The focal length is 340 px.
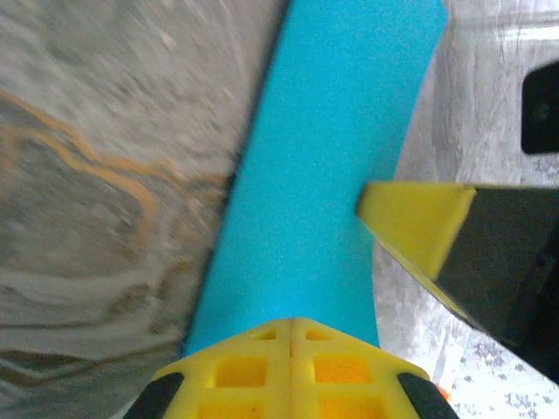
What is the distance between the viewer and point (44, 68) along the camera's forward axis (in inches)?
2.04

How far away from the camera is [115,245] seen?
0.068m

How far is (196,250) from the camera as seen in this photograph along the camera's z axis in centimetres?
8.3

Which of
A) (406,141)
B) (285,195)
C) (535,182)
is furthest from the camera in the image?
(535,182)

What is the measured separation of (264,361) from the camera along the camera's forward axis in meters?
0.069

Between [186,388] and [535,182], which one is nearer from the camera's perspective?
[186,388]

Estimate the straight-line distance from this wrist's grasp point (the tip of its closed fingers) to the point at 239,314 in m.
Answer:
0.017

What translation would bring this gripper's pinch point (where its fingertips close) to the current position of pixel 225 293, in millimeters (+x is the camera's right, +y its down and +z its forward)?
(-17, -12, 1)

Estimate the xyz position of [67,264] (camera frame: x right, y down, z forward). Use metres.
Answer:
(-0.039, 0.010, 0.061)

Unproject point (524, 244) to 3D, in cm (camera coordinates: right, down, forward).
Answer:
(8.4, 1.2, 11.8)

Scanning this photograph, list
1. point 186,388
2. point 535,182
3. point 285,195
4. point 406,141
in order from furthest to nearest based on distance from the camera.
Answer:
point 535,182 → point 406,141 → point 285,195 → point 186,388

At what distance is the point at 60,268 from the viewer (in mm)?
61

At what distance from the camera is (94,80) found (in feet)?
0.188

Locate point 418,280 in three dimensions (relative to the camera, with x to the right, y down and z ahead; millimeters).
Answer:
(61, 32, 154)

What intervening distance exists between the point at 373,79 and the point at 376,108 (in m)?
0.012

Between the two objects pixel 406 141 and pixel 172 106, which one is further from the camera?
pixel 406 141

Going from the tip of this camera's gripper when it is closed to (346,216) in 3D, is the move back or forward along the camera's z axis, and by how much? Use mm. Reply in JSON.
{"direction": "forward", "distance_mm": 42}

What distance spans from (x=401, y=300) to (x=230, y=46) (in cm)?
19.6

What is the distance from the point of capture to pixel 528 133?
16.5 cm

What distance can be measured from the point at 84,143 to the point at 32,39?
0.016 m

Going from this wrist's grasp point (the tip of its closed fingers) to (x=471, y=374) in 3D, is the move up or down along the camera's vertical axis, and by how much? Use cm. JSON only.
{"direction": "down", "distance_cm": 26.5}

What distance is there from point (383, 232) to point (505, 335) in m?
0.058

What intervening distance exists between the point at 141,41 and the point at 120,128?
0.016 m

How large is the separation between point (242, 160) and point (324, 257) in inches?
2.29

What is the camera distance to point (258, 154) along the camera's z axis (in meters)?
0.090

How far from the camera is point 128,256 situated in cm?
7.0

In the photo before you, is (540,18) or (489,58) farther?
(540,18)
